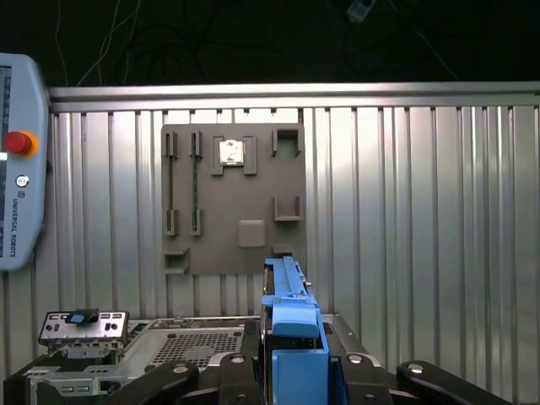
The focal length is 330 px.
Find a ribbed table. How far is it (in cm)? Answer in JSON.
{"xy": [421, 212], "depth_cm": 49.7}
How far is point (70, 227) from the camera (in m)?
0.49
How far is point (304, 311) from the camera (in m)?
0.13
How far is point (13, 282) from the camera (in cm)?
48.3
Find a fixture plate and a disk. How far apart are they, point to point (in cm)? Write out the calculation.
Fixture plate: at (227, 212), depth ≈ 48.1 cm
Disk: at (300, 375), depth ≈ 11.8 cm
Gap across the image ≈ 8.9 cm
Depth gap = 48.1 - 11.8 = 36.3 cm
Total distance = √(gap across the image² + depth gap²) = √(8.9² + 36.3²) = 37.4 cm
